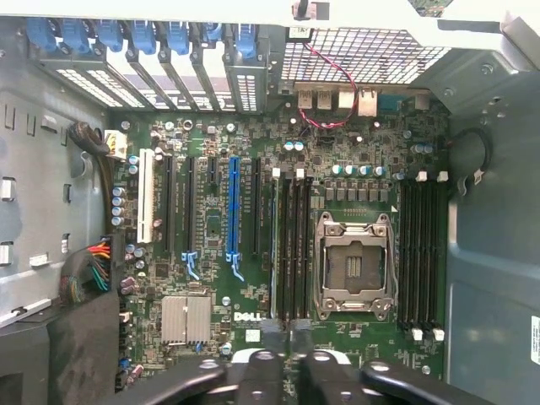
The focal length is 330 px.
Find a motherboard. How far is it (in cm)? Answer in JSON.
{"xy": [259, 218], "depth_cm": 31.9}
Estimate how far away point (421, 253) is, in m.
0.321
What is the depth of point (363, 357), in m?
0.323
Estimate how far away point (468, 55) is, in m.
0.216
